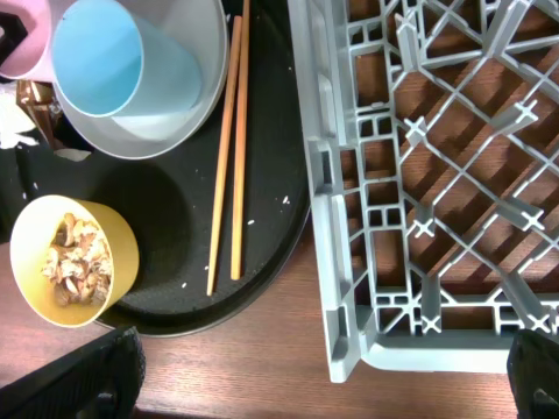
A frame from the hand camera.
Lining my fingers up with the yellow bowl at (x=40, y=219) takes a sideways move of 10.6 inches to the left.
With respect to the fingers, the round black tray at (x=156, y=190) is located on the left.
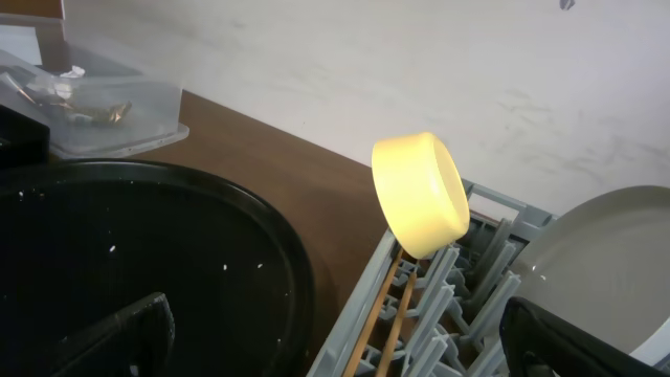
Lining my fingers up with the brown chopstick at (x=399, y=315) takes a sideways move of 2.4 inches to the right.
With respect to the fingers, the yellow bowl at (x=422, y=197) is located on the right.
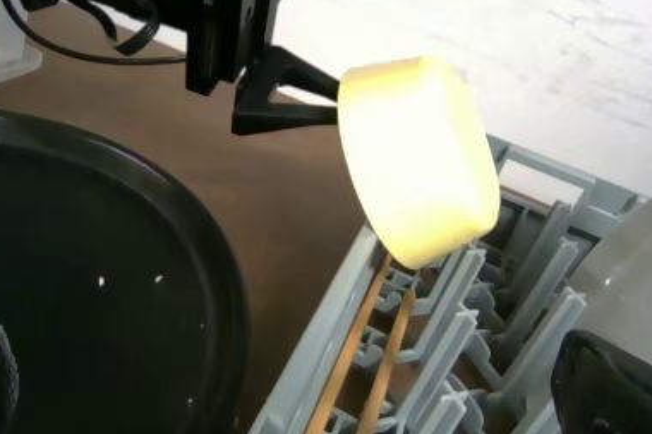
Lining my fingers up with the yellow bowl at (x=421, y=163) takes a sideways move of 2.3 inches to the right.
